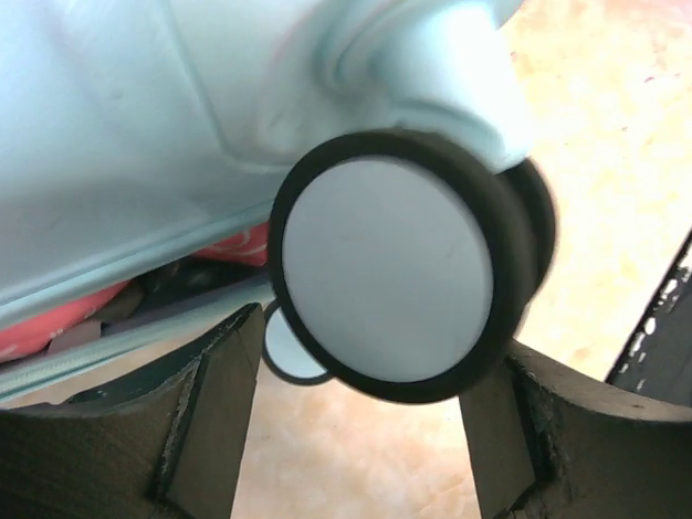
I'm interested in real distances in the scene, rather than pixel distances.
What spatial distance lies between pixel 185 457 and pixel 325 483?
8.94 inches

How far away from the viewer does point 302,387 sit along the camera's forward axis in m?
0.285

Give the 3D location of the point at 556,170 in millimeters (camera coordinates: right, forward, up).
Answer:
(154, 312, 65)

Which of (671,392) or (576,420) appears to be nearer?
(576,420)

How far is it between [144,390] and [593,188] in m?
0.330

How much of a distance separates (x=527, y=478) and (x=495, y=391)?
0.022 meters

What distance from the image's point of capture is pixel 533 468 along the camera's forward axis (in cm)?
7.7

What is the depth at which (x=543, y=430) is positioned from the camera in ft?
0.241

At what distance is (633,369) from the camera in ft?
1.012

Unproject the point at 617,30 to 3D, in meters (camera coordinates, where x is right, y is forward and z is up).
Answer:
(0.207, 0.323, 0.175)

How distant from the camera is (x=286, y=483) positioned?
0.281 metres

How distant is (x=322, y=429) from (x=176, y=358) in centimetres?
20.7

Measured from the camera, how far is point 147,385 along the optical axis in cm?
8.2

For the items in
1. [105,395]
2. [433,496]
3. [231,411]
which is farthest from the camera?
[433,496]

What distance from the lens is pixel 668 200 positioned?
0.320 m

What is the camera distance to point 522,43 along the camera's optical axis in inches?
12.37

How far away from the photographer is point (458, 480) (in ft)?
0.960

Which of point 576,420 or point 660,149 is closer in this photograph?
point 576,420

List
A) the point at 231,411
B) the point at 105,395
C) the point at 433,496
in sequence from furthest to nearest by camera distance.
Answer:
the point at 433,496
the point at 231,411
the point at 105,395

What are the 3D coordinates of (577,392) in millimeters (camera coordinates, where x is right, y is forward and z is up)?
(41, 75, -24)

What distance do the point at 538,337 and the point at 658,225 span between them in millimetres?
128

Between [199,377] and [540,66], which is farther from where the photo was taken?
[540,66]

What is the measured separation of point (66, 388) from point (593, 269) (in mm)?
361
